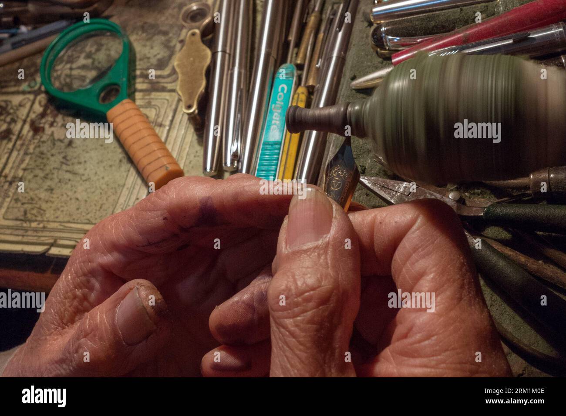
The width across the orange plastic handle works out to 1.1 in.
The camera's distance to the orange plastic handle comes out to 17.6 in.
